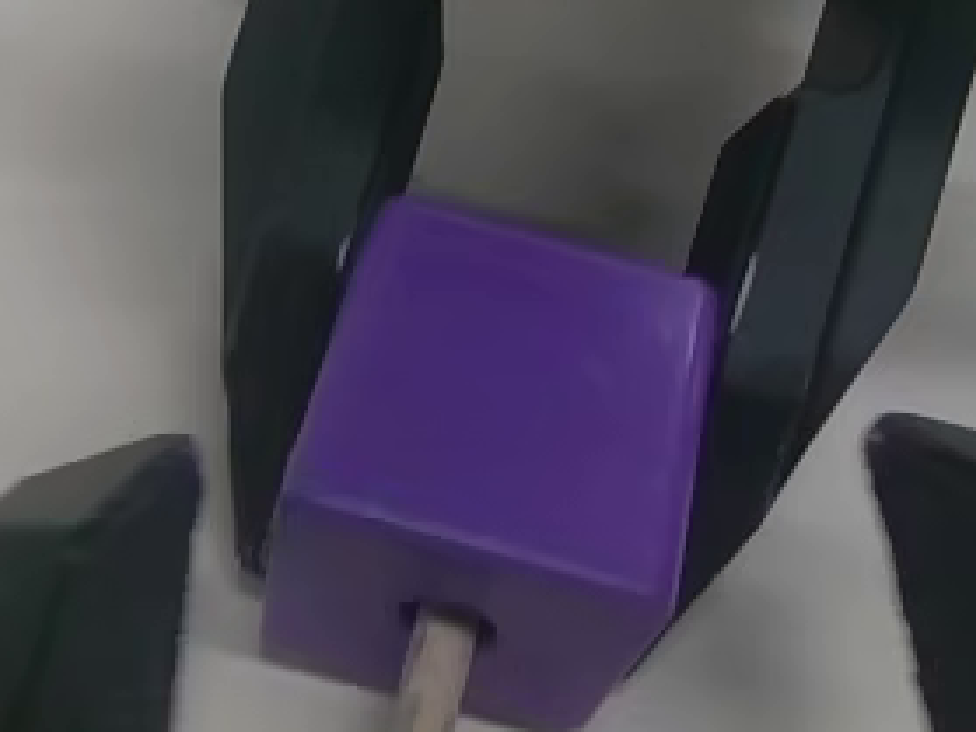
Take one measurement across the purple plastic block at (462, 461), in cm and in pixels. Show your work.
Physical size ≈ 2.7 cm
Endpoints: (309, 420), (684, 522)
Size in the image = √((684 - 309)² + (522 - 420)²) = 389 px
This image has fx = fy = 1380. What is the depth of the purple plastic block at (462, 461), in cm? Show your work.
Depth = focal length × physical size / size in the image = 1380 × 2.7 / 389 = 9.6 cm
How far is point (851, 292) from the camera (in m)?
0.108
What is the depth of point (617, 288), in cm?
10.5
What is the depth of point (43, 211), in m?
0.135
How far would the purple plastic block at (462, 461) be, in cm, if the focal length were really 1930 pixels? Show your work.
Depth = focal length × physical size / size in the image = 1930 × 2.7 / 389 = 13.4 cm
